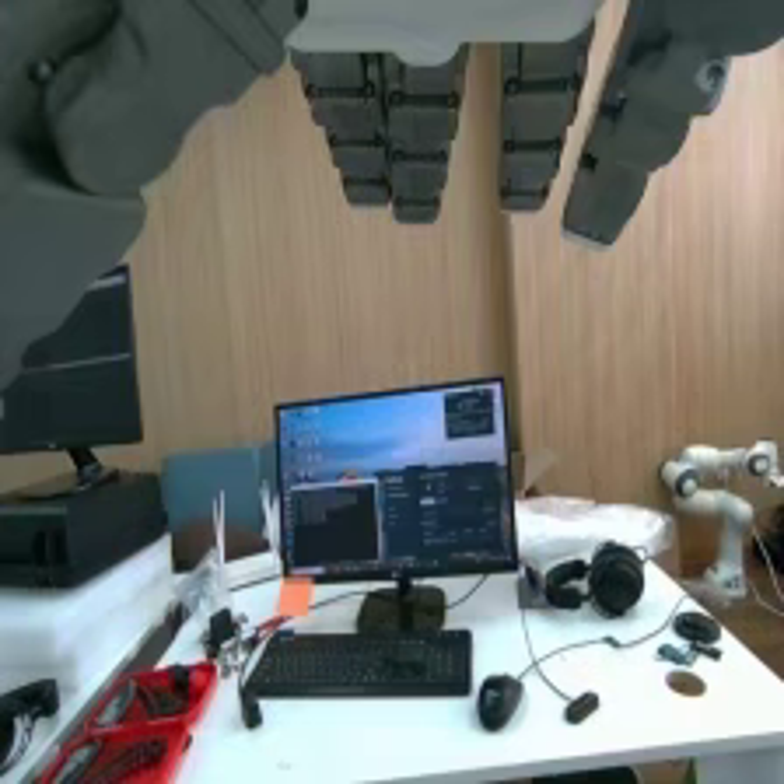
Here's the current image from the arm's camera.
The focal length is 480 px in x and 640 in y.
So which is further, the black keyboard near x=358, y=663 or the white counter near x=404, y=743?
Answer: black keyboard
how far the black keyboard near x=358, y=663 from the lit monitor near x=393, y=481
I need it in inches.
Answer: 11.6
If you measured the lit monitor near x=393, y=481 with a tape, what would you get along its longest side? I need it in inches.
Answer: 20.7
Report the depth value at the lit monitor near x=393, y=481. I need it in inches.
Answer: 42.4
